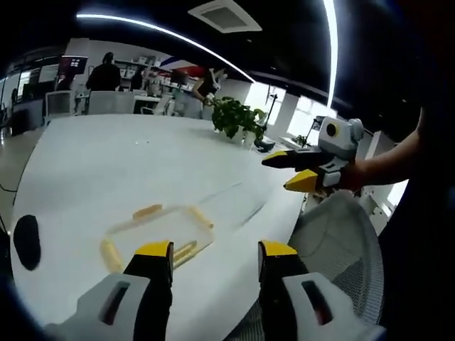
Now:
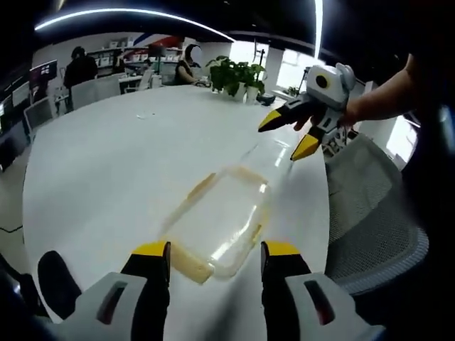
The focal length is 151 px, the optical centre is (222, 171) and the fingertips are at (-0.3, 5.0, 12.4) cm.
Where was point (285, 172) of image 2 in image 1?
[240, 221]
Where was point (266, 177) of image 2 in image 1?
[214, 222]
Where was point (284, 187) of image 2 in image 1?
[231, 233]
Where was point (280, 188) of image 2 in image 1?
[225, 234]
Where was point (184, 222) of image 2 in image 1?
[126, 234]
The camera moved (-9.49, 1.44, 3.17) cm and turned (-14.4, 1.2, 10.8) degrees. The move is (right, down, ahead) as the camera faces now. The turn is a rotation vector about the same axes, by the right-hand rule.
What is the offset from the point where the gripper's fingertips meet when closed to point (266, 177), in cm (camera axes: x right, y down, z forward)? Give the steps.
Same point in image 1: (214, 222)
Lens distortion: small
With the camera's turn undone = (214, 222) rotated by (14.4, -1.2, -10.8) degrees = (217, 183)
Disparity in x = 217 - 266 = -49 px
Pixels from centre = 217 - 222 = -5 px
Depth = (focal length * move right - pixels from centre * move ahead) / disparity = (151 * (-9.49) - (-5) * 3.17) / (-49) = (-1432.99 - (-15.85)) / (-49) = -1417.14 / (-49) = 28.9 cm
Right of the camera ≈ 8.7 cm
Down from the camera ≈ 1.2 cm
From the fingertips = (right, down, depth) - fingertips = (8.7, 1.2, 28.9) - (-0.3, 5.0, 12.4) = (9.0, -3.8, 16.5) cm
If I closed now, would that point be between the fingertips? no
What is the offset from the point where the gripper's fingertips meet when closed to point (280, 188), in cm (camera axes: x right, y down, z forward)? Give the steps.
Same point in image 1: (225, 234)
Lens distortion: small
With the camera's turn undone = (225, 234) rotated by (14.4, -1.2, -10.8) degrees = (229, 192)
Disparity in x = 229 - 280 = -51 px
Pixels from centre = 229 - 222 = 7 px
Depth = (focal length * move right - pixels from centre * move ahead) / disparity = (151 * (-9.49) - 7 * 3.17) / (-51) = (-1432.99 - 22.19) / (-51) = -1455.18 / (-51) = 28.5 cm
Right of the camera ≈ 11.5 cm
Down from the camera ≈ 3.4 cm
From the fingertips = (right, down, depth) - fingertips = (11.5, 3.4, 28.5) - (-0.3, 5.0, 12.4) = (11.8, -1.6, 16.1) cm
If I closed now, would that point be between the fingertips? no
